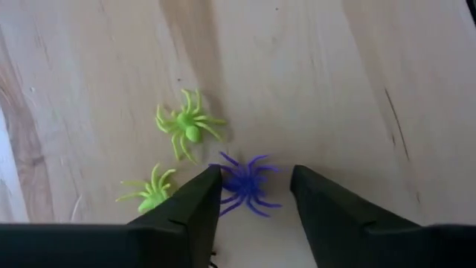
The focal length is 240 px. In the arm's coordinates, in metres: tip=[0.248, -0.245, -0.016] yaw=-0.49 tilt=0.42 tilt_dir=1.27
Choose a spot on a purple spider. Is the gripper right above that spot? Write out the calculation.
Purple spider: at (245, 182)
Where the gripper would land: (261, 178)
Offset right in the picture ≈ -0.006 m
Offset up in the picture ≈ -0.001 m
Picture right, in the arm's axes = (cos(yaw), sin(yaw)) = (cos(-0.49), sin(-0.49)) = (0.882, -0.471)
Picture up, in the arm's axes = (-sin(yaw), cos(yaw)) = (0.471, 0.882)
Move = offset right × picture right + offset up × picture up = -0.006 × (0.882, -0.471) + (-0.001) × (0.471, 0.882) = (-0.006, 0.002) m
New position = tip + move = (0.248, -0.245) + (-0.006, 0.002) = (0.242, -0.243) m
Length of the move = √((-0.006)² + 0.002²) = 0.006 m
Lined up (within 0.02 m)? 0.006 < 0.02, so yes
